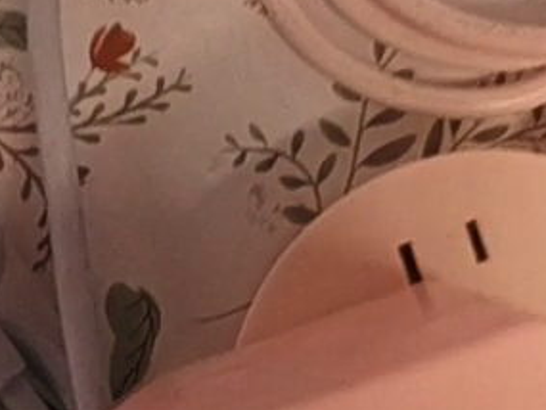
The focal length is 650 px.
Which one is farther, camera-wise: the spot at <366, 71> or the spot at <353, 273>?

It's the spot at <366, 71>.

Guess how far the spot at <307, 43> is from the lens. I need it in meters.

Looks like 0.146 metres.

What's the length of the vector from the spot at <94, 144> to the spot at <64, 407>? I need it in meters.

About 0.058 metres, straight-line.

